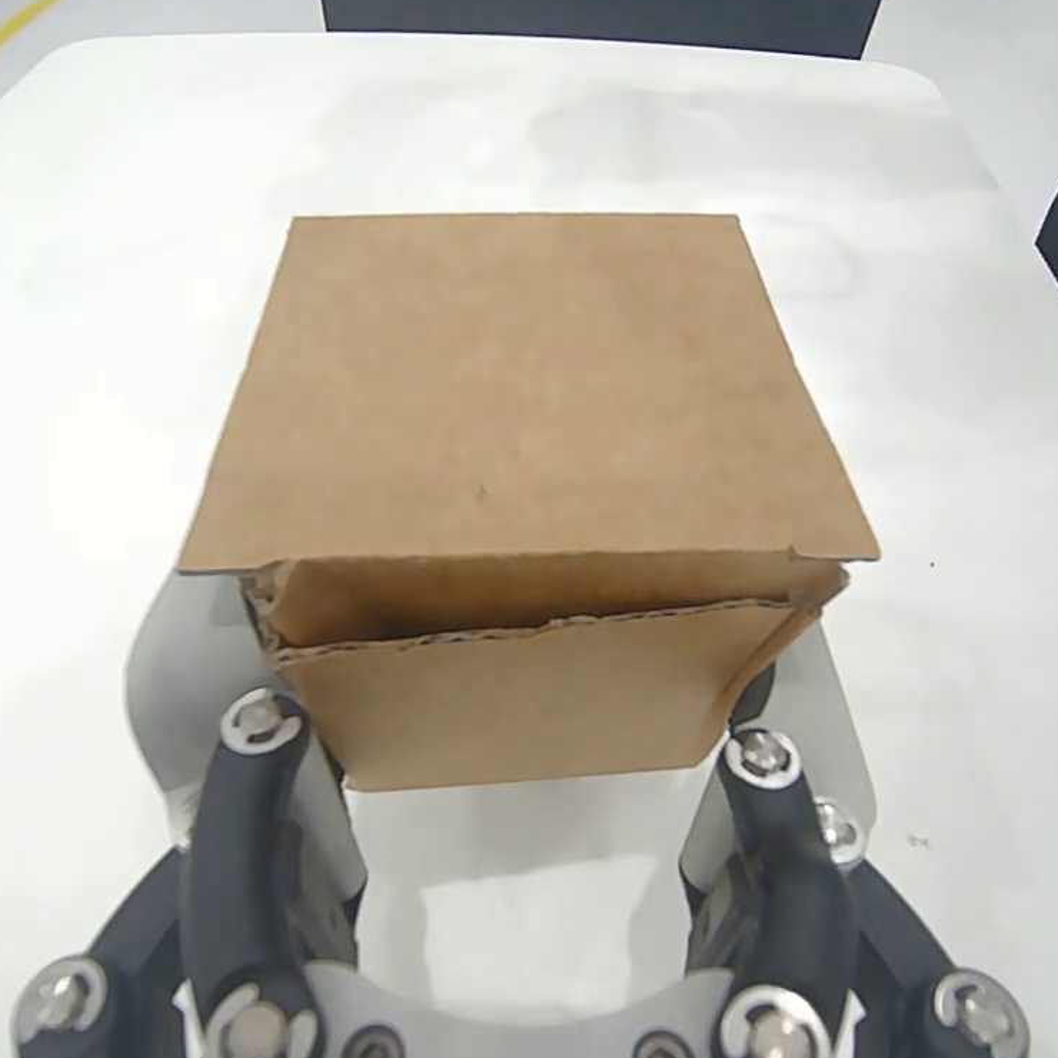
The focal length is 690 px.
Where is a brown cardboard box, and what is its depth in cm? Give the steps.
Position in the image: (523, 495)
Edge pixels: (201, 506), (852, 492)
Span in the image = sqrt((852 - 201)^2 + (506 - 492)^2) = 651 px
Actual span: about 8.3 cm
Distance from the camera = focal length * actual span / span in the image = 690 * 8.3 / 651 = 8.8 cm
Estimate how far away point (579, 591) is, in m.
0.086
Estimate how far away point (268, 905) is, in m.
0.074
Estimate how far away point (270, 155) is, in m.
0.361
